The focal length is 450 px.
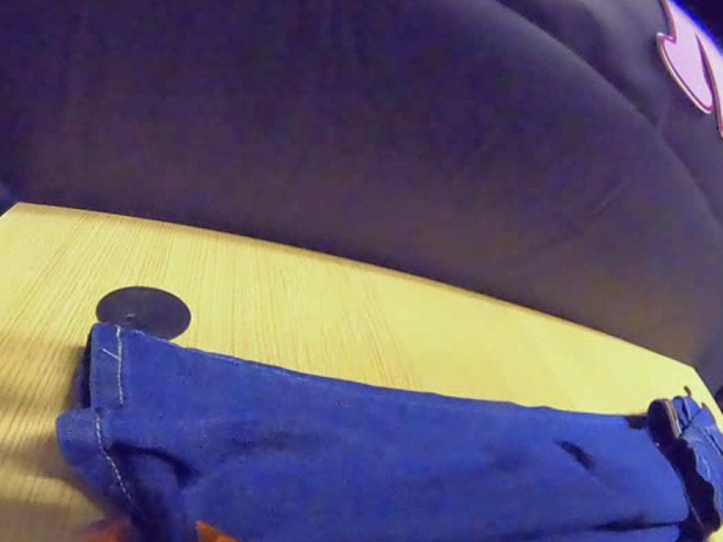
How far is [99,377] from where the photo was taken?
0.15 meters

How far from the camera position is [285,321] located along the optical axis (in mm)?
268

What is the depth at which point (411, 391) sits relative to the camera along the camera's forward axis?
239mm

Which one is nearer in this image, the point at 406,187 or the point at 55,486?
the point at 55,486

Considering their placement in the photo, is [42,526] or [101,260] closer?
[42,526]

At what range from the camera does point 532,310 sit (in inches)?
17.91

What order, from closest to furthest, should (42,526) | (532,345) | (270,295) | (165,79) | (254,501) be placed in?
(42,526), (254,501), (165,79), (270,295), (532,345)

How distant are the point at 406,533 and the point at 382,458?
0.04 metres

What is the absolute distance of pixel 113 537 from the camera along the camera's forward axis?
8.9 centimetres

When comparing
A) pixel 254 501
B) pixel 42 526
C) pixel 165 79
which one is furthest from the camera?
pixel 165 79

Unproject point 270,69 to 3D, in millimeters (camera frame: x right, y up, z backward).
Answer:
(-37, 129, -223)

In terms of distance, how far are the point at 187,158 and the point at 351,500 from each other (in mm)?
240

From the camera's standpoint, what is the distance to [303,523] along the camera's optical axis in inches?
5.44

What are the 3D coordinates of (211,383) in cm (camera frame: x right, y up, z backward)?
(-6.3, -5.5, -17.6)

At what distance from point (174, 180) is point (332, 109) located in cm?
12.0

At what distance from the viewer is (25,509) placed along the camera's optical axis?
9.5 cm

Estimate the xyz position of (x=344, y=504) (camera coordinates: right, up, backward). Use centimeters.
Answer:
(0.1, -10.2, -15.4)

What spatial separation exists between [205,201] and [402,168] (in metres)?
0.14

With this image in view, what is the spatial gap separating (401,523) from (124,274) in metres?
0.22

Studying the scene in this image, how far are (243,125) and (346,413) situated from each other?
19.2 centimetres

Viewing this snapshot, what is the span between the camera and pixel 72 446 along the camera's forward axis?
0.387ft

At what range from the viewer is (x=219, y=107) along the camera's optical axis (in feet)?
0.78
